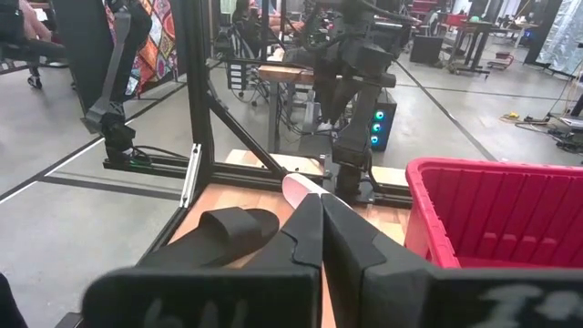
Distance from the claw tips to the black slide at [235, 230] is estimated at 444 mm.
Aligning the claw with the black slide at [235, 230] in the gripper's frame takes 111 mm left and 243 mm down.
